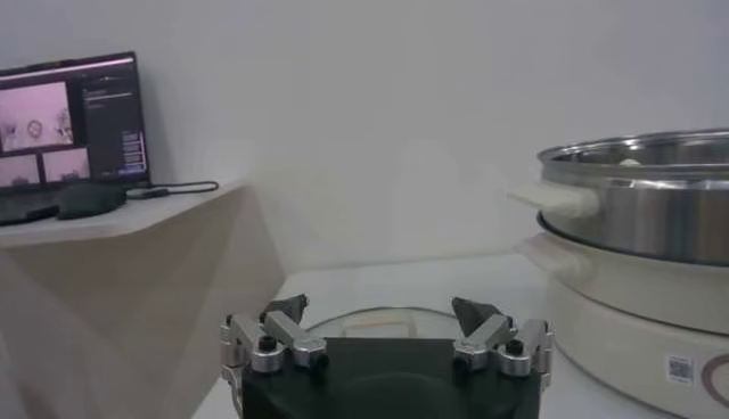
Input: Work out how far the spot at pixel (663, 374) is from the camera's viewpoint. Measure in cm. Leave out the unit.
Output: 31.1
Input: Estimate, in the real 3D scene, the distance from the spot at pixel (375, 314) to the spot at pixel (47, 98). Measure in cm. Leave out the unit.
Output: 75.6
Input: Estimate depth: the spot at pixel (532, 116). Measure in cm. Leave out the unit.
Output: 66.9
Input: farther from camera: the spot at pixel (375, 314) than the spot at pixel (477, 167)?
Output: no
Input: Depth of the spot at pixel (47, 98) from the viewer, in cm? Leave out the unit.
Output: 72.4
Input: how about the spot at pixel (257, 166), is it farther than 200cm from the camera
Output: no
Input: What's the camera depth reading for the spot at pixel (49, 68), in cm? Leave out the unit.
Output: 72.0
